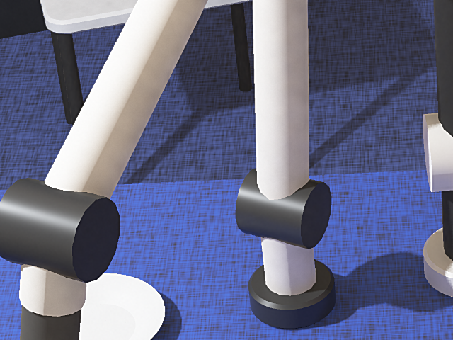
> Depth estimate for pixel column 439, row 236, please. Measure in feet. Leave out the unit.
7.1
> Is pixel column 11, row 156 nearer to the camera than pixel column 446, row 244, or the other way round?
pixel column 446, row 244
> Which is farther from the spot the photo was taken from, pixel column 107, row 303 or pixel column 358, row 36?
pixel column 358, row 36
